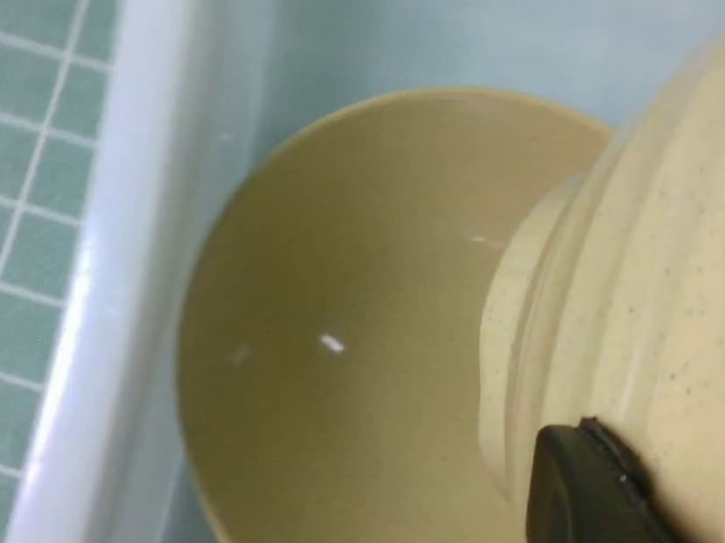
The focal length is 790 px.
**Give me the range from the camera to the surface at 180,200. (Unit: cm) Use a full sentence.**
From the viewpoint of this photo, the surface at 180,200 is 25.5 centimetres away.

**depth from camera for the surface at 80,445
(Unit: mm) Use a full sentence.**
Measured from the camera, the surface at 80,445 is 214 millimetres away.

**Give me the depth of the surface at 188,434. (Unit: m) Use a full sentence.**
Seen from the camera, the surface at 188,434 lies at a depth of 0.258 metres.

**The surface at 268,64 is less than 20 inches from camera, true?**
yes

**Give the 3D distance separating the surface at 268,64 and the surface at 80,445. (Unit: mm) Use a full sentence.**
The actual distance between the surface at 268,64 and the surface at 80,445 is close to 225 millimetres.

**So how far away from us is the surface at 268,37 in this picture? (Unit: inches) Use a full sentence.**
The distance between the lens and the surface at 268,37 is 14.8 inches.

